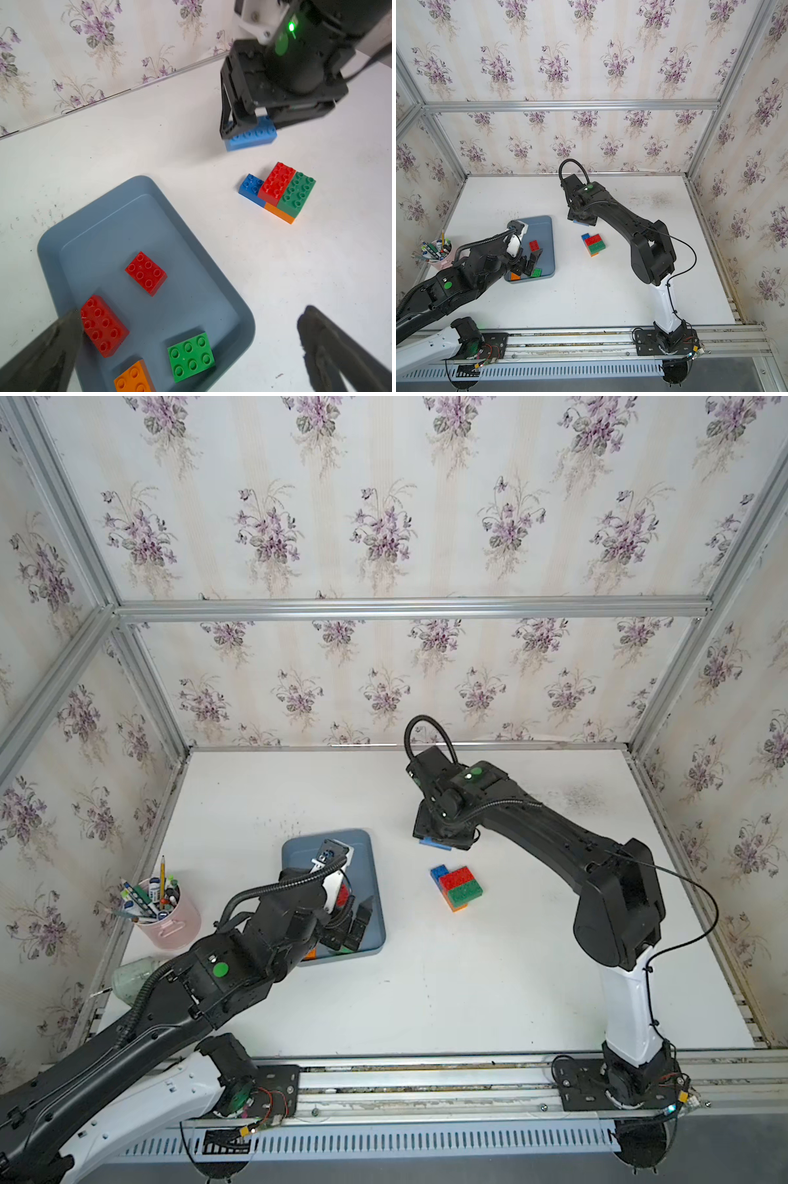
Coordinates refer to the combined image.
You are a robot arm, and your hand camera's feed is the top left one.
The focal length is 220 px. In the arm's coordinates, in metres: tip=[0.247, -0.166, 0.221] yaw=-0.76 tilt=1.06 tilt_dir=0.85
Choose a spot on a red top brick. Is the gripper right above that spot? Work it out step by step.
Red top brick: pixel (276, 183)
Spot straight below the gripper: (202, 337)
Offset right in the image ≈ 0.120 m
Offset up in the image ≈ 0.190 m
Image right, in the arm's axes = (cos(yaw), sin(yaw)) = (cos(-0.76), sin(-0.76)) = (0.725, -0.689)
Image up, in the arm's axes = (-sin(yaw), cos(yaw)) = (0.689, 0.725)
Move = offset right × image right + offset up × image up = 0.120 × (0.725, -0.689) + 0.190 × (0.689, 0.725) = (0.218, 0.055) m
Target = tip + move = (0.247, -0.166) + (0.218, 0.055) = (0.465, -0.111) m
Length of the move = √(0.218² + 0.055²) = 0.225 m
Lined up (within 0.02 m)? 0.225 ≥ 0.02, so no
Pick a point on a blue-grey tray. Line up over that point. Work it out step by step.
Blue-grey tray: pixel (120, 230)
Spot straight below the gripper: (202, 337)
Offset right in the image ≈ -0.129 m
Offset up in the image ≈ 0.139 m
Image right, in the arm's axes = (cos(yaw), sin(yaw)) = (cos(-0.76), sin(-0.76)) = (0.725, -0.689)
Image up, in the arm's axes = (-sin(yaw), cos(yaw)) = (0.689, 0.725)
Move = offset right × image right + offset up × image up = -0.129 × (0.725, -0.689) + 0.139 × (0.689, 0.725) = (0.002, 0.190) m
Target = tip + move = (0.247, -0.166) + (0.002, 0.190) = (0.249, 0.024) m
Length of the move = √(0.002² + 0.190²) = 0.190 m
Lined up before moving (within 0.02 m)? 0.190 ≥ 0.02, so no
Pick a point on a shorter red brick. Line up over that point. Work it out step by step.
Shorter red brick: pixel (146, 273)
Spot straight below the gripper: (202, 337)
Offset right in the image ≈ -0.073 m
Offset up in the image ≈ 0.070 m
Image right, in the arm's axes = (cos(yaw), sin(yaw)) = (cos(-0.76), sin(-0.76)) = (0.725, -0.689)
Image up, in the arm's axes = (-sin(yaw), cos(yaw)) = (0.689, 0.725)
Move = offset right × image right + offset up × image up = -0.073 × (0.725, -0.689) + 0.070 × (0.689, 0.725) = (-0.005, 0.101) m
Target = tip + move = (0.247, -0.166) + (-0.005, 0.101) = (0.242, -0.065) m
Length of the move = √((-0.005)² + 0.101²) = 0.101 m
Lined up before moving (within 0.02 m)? 0.101 ≥ 0.02, so no
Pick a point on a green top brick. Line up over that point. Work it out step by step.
Green top brick: pixel (297, 194)
Spot straight below the gripper: (202, 337)
Offset right in the image ≈ 0.145 m
Offset up in the image ≈ 0.171 m
Image right, in the arm's axes = (cos(yaw), sin(yaw)) = (cos(-0.76), sin(-0.76)) = (0.725, -0.689)
Image up, in the arm's axes = (-sin(yaw), cos(yaw)) = (0.689, 0.725)
Move = offset right × image right + offset up × image up = 0.145 × (0.725, -0.689) + 0.171 × (0.689, 0.725) = (0.223, 0.024) m
Target = tip + move = (0.247, -0.166) + (0.223, 0.024) = (0.470, -0.142) m
Length of the move = √(0.223² + 0.024²) = 0.224 m
Lined up before moving (within 0.02 m)? 0.224 ≥ 0.02, so no
